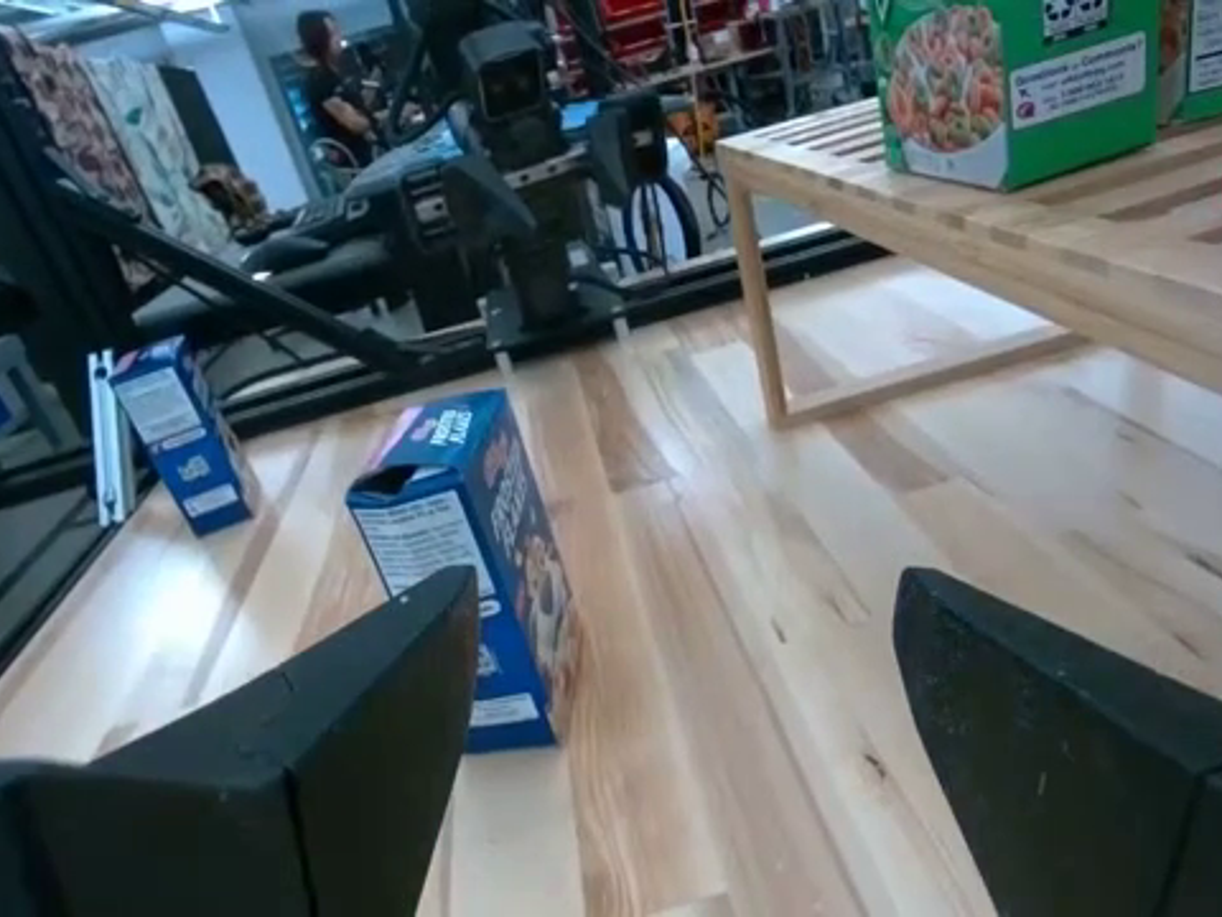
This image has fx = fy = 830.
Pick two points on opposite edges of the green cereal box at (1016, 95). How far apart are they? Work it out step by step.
Real span ≈ 7.9 cm
Endpoints: (879, 95), (1154, 95)
Span in the image = 1154 - 879 = 275 px
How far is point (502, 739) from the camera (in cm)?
32.6
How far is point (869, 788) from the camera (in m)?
0.273
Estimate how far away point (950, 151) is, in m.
0.236
